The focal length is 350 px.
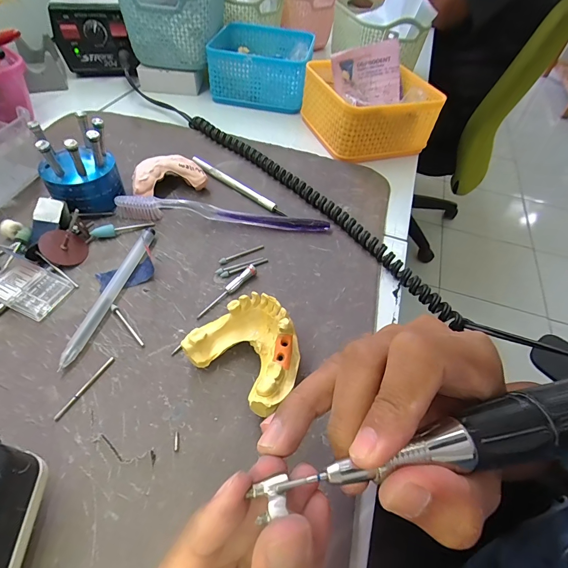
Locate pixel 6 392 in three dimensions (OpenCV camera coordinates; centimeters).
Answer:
(-16.4, 6.4, 20.3)

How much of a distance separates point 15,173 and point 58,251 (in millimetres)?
105

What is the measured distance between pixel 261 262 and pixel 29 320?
0.553 feet

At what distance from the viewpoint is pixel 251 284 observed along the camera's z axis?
271 millimetres

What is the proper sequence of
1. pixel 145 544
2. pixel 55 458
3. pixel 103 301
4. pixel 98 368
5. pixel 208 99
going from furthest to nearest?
pixel 208 99 > pixel 103 301 > pixel 98 368 > pixel 55 458 > pixel 145 544

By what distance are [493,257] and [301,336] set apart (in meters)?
1.684

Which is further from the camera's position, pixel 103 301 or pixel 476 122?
pixel 476 122

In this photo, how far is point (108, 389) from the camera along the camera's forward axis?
0.210 meters

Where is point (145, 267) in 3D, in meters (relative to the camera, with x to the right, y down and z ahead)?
(-0.108, -0.013, 0.270)

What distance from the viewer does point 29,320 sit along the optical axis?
235 millimetres

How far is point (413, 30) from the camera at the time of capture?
1.631ft

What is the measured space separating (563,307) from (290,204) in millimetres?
1913

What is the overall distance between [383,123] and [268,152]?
0.130 m

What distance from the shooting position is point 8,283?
24.1 cm

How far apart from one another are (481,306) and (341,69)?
1.204 meters

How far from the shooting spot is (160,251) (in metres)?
0.286

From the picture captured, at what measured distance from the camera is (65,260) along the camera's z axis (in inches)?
10.38

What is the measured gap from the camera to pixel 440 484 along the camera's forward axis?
113mm

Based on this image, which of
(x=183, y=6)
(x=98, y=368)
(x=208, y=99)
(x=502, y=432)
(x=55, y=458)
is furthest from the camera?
(x=208, y=99)

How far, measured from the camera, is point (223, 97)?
0.466 m

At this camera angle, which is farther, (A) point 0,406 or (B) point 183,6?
(B) point 183,6

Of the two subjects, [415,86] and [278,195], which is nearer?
[278,195]

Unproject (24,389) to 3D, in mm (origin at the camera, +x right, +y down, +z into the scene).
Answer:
(-155, 63, 206)
